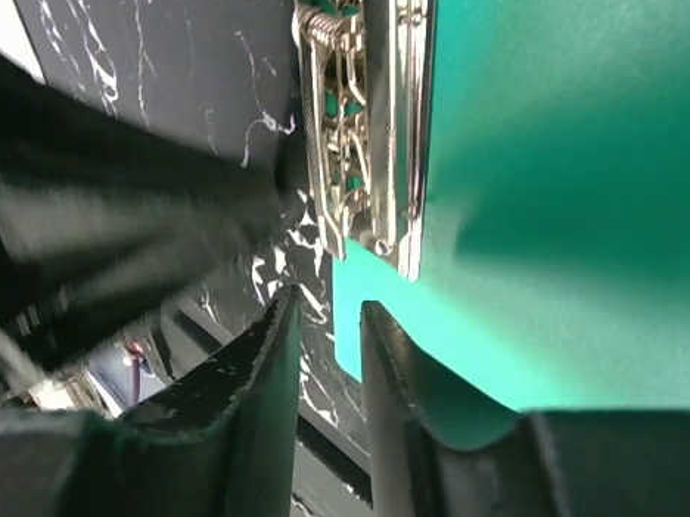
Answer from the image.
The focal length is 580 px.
The z-distance from the camera to pixel column 115, row 289 is 7 inches.
In camera coordinates, pixel column 6, row 27 has a depth of 13 inches.
The camera sees pixel column 624, row 37 at a depth of 3 inches.
Pixel column 338, row 514 has a depth from the camera of 12 inches.
Along the camera's viewing axis, pixel column 460, row 314 is 6 inches out.
Looking through the camera, pixel column 474, row 391 is about 3 inches away.
The distance from the camera to pixel column 157, row 193 is 6 inches.
